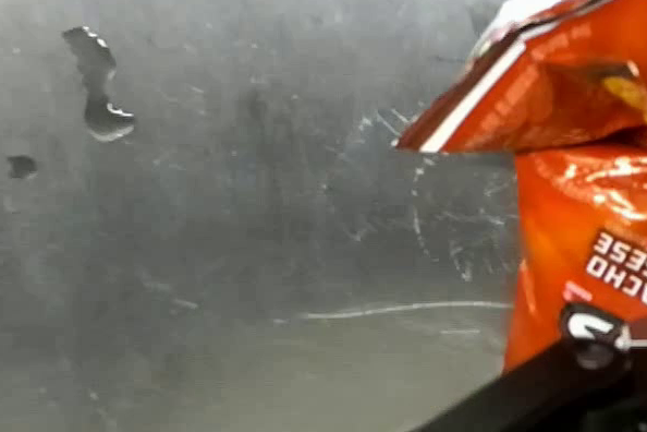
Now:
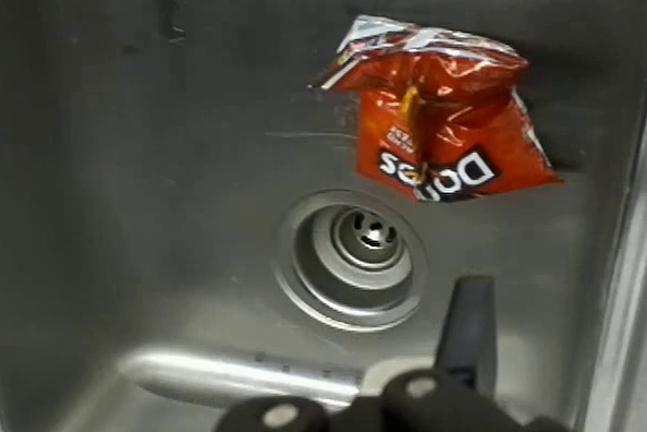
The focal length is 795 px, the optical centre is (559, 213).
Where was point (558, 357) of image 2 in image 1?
out of view
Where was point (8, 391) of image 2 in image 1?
out of view
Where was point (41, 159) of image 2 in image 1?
out of view
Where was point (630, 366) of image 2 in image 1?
out of view
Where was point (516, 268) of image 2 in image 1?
out of view
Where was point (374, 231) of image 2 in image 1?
out of view
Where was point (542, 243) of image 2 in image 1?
out of view
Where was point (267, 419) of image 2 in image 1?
on the gripper
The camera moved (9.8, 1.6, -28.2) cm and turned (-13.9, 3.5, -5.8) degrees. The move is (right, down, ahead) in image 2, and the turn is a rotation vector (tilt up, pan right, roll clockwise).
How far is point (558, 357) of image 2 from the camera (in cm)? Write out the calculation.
Match in image 1: out of view, so can't triangulate
Depth ≈ 57.7 cm
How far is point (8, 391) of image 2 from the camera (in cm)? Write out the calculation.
Match in image 1: out of view, so can't triangulate
Depth ≈ 50.0 cm
